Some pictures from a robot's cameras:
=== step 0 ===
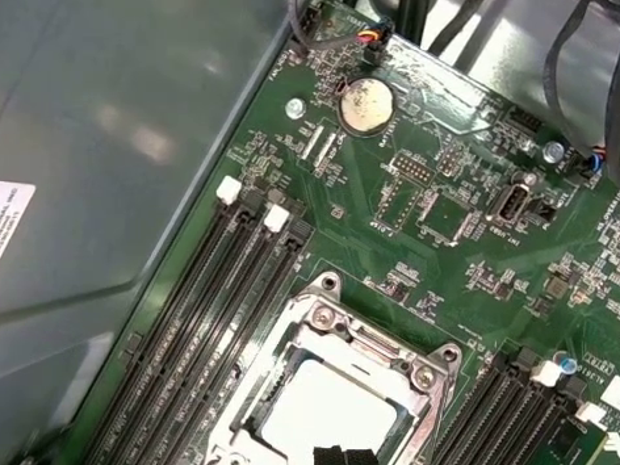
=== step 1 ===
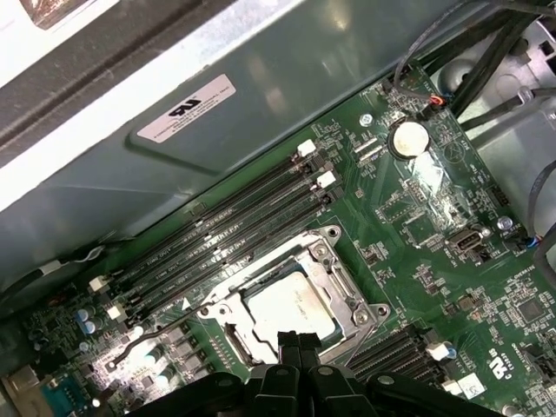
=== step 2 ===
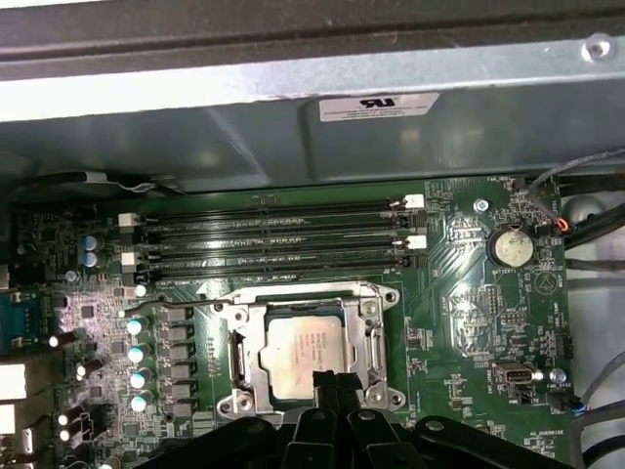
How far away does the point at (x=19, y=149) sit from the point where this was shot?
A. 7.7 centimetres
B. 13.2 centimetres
B.
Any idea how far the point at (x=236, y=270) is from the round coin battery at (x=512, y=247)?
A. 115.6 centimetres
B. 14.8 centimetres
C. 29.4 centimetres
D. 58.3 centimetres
B.
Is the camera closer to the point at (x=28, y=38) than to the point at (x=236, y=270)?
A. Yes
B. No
A.
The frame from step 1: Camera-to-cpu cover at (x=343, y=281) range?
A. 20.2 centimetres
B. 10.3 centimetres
A.
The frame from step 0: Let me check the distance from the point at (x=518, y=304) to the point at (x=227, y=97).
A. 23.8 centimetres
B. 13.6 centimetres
B.
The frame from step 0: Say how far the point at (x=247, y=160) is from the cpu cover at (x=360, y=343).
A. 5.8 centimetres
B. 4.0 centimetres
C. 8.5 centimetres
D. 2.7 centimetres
C.
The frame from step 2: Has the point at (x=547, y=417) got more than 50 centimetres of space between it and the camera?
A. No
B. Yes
A.
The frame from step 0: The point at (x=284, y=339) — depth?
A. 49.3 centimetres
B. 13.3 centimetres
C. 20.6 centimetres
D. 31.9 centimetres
C.
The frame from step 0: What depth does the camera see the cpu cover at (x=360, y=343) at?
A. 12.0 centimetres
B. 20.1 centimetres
B.
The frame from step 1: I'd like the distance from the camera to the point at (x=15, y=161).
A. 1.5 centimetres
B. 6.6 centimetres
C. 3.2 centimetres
B.
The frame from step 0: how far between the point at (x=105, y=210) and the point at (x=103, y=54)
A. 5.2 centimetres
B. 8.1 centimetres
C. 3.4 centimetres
A.
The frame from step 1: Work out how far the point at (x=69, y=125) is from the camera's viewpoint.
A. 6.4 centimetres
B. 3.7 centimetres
A.
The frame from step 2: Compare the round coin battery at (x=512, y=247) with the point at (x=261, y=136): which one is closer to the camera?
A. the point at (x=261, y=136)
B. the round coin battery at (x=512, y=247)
A.
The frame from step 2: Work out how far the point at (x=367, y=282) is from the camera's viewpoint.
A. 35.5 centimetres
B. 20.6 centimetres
B.
